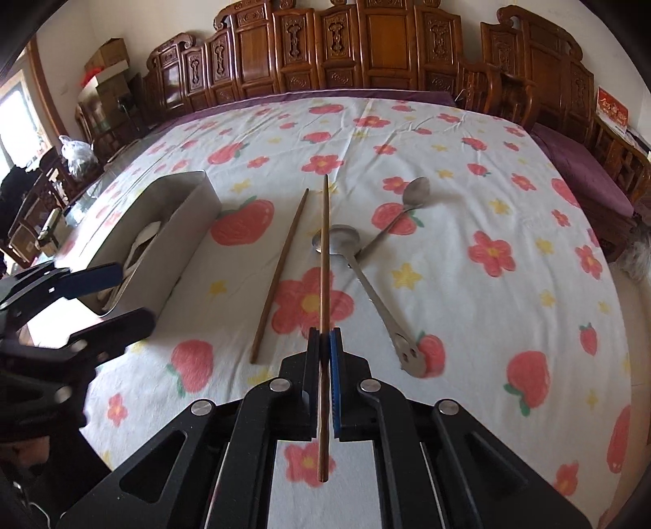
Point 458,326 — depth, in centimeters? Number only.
17.3
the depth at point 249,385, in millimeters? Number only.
169
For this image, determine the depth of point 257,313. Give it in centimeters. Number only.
20.4
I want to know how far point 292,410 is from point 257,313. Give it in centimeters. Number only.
14.0
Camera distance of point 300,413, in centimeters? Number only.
7.0
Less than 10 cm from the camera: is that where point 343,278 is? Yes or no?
No.
